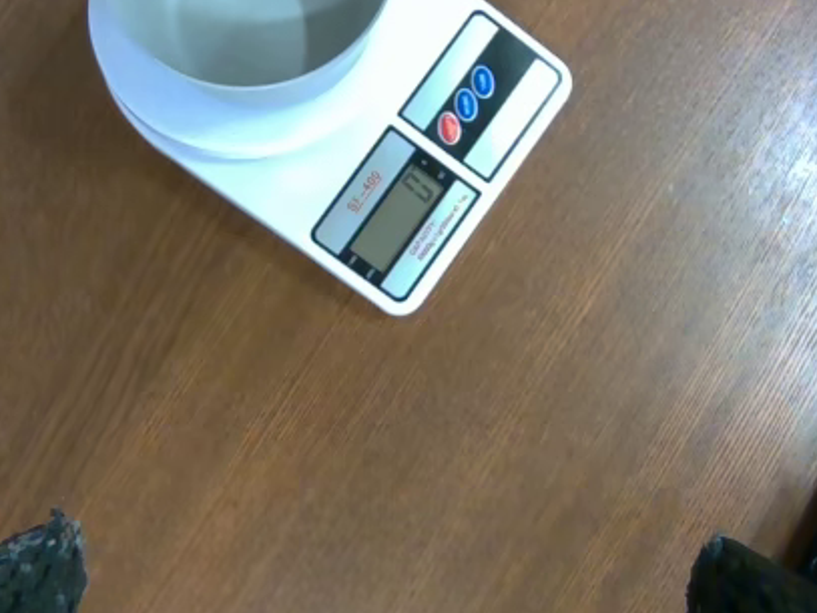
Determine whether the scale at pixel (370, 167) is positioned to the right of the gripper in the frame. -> no
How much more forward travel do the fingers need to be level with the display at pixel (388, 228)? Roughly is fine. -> The display at pixel (388, 228) lies ahead of the gripper tips, along the gripper axis, by 0.23 m.
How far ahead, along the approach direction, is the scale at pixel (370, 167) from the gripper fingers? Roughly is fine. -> The along-axis distance from the fingertips to the scale at pixel (370, 167) works out to 0.25 m.
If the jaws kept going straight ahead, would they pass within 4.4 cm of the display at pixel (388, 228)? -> yes
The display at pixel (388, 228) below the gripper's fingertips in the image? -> No.
